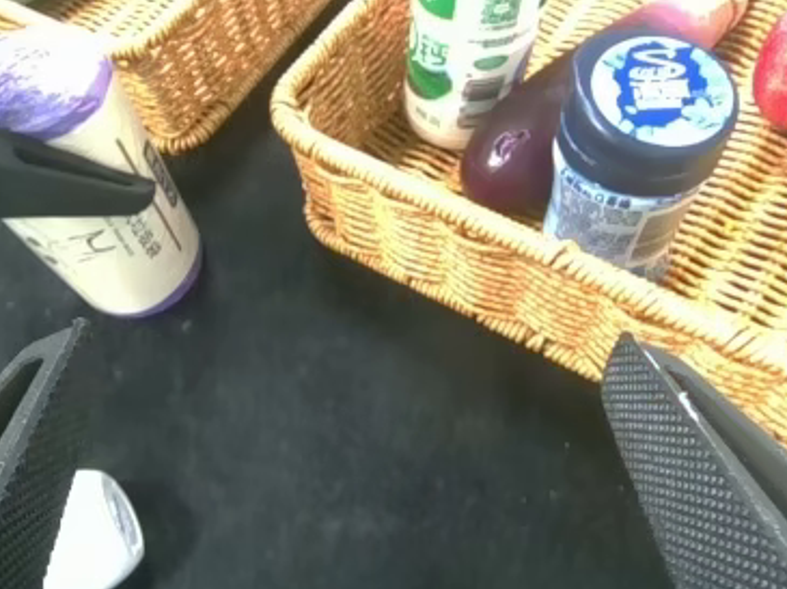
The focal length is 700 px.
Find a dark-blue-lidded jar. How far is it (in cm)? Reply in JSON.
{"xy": [650, 117], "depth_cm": 20.1}
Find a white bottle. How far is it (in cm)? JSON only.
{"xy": [471, 35], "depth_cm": 25.6}
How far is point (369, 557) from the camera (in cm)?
25.6
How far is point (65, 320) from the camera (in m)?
0.339
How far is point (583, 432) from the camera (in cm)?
25.8
